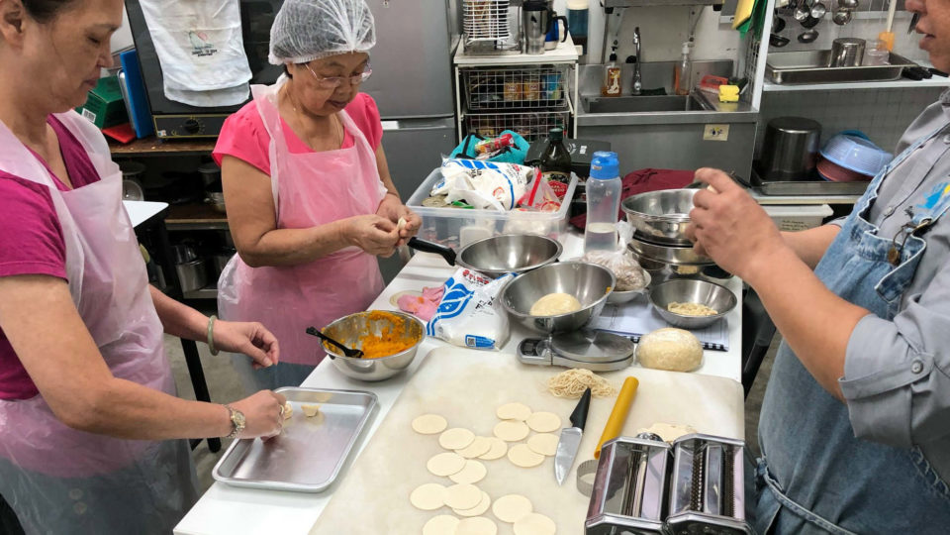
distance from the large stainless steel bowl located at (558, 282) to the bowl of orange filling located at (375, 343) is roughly 0.45 m
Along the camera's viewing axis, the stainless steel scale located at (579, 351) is 1.56 m out.
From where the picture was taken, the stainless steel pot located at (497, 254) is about 2.00 m away.
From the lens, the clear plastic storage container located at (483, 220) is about 2.05 m away.
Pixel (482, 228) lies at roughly 2.05 m from the camera.
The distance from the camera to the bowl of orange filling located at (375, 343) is 1.65 m.
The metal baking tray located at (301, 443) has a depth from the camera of 1.42 m.
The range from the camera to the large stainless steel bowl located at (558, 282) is 1.81 m.
